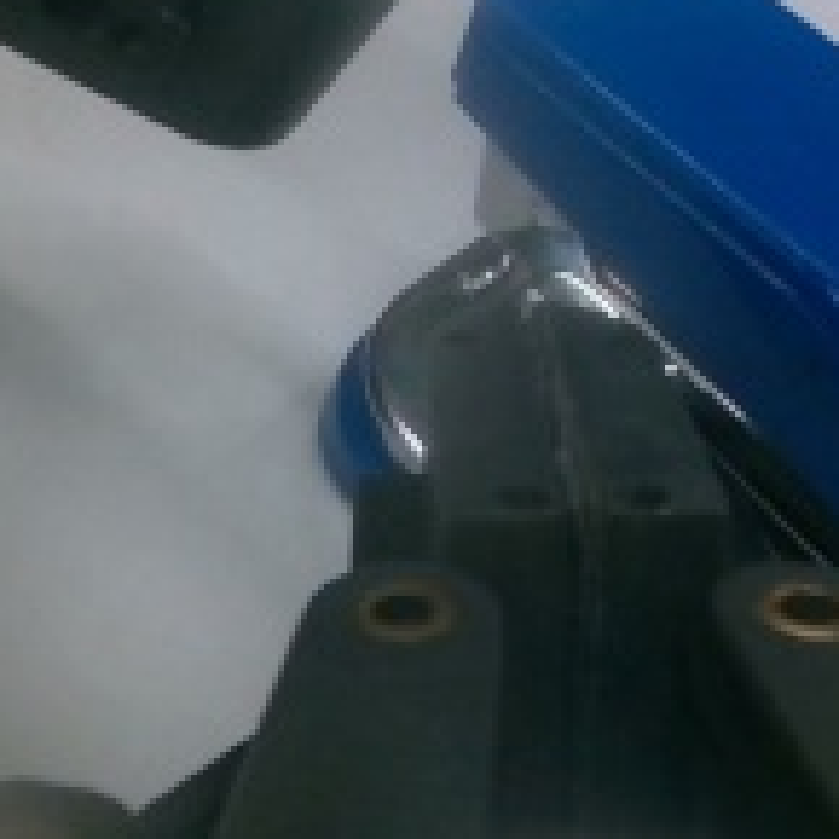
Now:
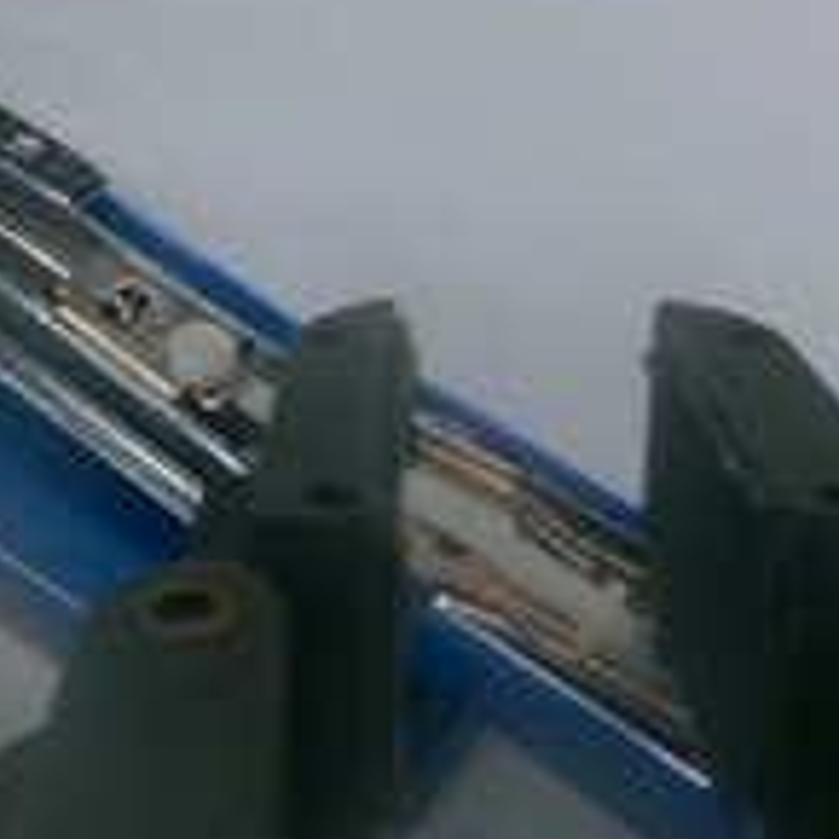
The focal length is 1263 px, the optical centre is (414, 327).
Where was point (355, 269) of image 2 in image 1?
out of view
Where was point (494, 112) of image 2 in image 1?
out of view
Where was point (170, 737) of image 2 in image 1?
on the gripper
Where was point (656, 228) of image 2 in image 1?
out of view
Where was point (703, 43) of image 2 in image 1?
out of view
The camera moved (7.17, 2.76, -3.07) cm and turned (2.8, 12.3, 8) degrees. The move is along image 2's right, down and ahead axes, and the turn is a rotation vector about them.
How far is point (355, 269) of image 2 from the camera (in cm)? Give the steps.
In image 1: out of view, so can't triangulate
Depth ≈ 19.6 cm
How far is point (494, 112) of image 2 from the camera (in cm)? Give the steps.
In image 1: out of view, so can't triangulate
Depth ≈ 22.4 cm
